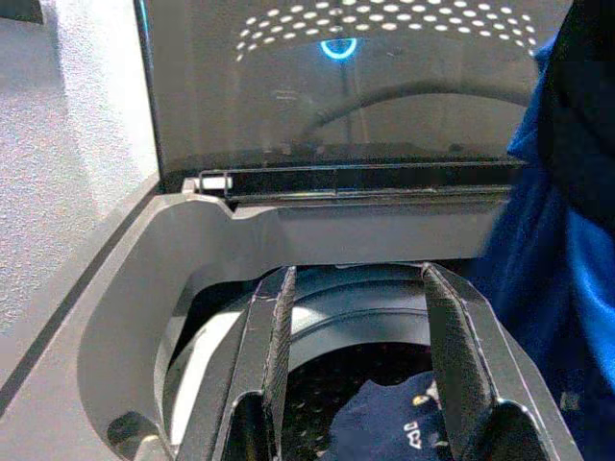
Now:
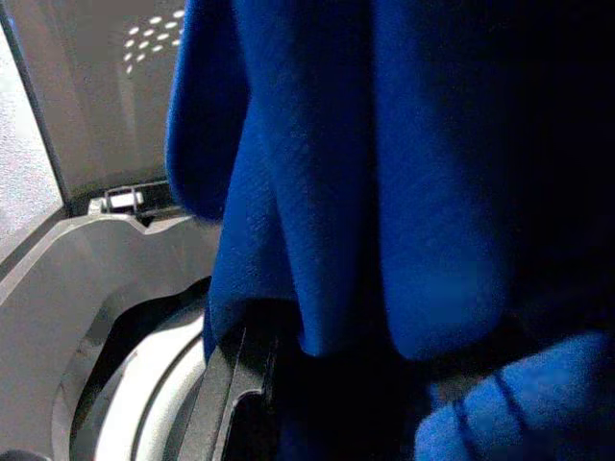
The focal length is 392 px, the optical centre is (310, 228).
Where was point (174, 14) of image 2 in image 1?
[291, 10]
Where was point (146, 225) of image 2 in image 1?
[233, 209]
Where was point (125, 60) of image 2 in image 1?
[237, 49]
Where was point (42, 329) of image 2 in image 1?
[145, 299]
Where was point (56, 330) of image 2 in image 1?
[154, 301]
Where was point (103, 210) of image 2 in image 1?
[195, 191]
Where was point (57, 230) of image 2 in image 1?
[155, 204]
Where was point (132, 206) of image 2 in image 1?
[222, 189]
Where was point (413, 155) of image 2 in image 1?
out of view
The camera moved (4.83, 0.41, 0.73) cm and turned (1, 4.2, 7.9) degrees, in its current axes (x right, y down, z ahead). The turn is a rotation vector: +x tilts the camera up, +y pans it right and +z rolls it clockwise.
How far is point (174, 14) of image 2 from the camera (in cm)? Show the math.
Match in image 1: (291, 10)
Lens distortion: small
Corrected for the turn = (291, 10) rotated by (-1, -4.2, -7.9) degrees = (233, 24)
Shift in x = 233 - 174 = 59 px
Pixels from centre = 233 - 310 = -77 px
Depth = (focal length × move right - pixels from centre × move ahead) / shift = (392 × 4.83 - (-77) × 0.73) / 59 = (1893.36 - (-56.21)) / 59 = 1949.57 / 59 = 33.0 cm
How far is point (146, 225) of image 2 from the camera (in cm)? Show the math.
Match in image 1: (233, 209)
Lens distortion: small
Corrected for the turn = (233, 209) rotated by (-1, -4.2, -7.9) degrees = (201, 229)
Shift in x = 201 - 146 = 55 px
Pixels from centre = 201 - 310 = -109 px
Depth = (focal length × move right - pixels from centre × move ahead) / shift = (392 × 4.83 - (-109) × 0.73) / 55 = (1893.36 - (-79.57)) / 55 = 1972.93 / 55 = 35.9 cm
